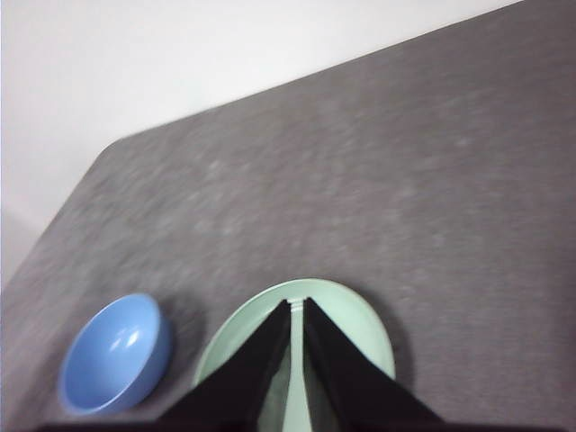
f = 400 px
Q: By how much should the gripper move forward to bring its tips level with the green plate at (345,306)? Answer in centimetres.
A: 22.2
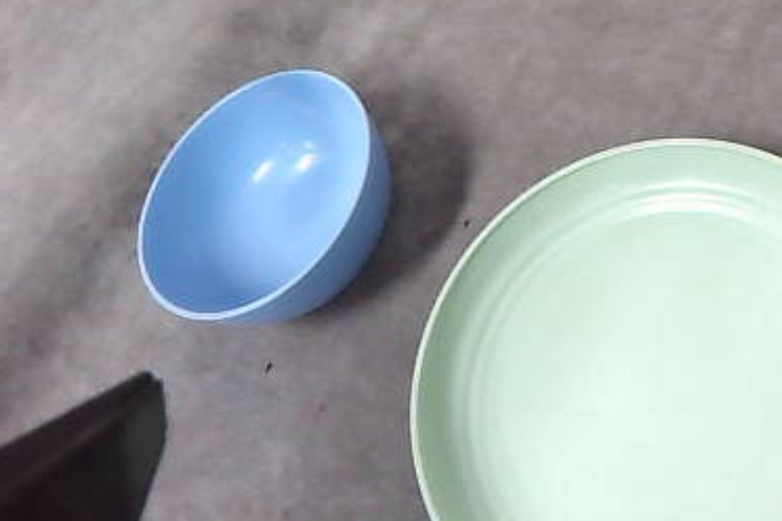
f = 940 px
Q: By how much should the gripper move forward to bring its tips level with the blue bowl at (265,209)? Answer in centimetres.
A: 36.3
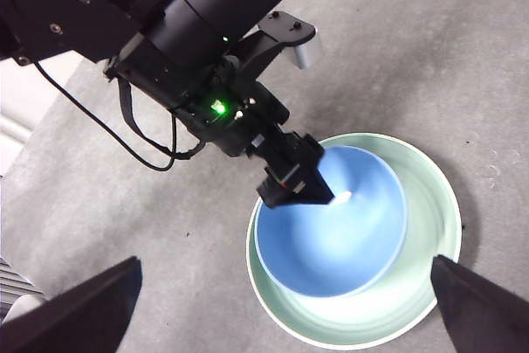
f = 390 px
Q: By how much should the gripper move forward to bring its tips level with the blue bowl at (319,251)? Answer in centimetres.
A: 21.5
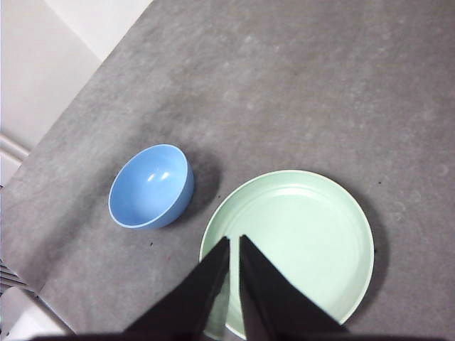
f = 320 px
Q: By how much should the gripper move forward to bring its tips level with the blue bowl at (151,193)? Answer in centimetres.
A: 35.6
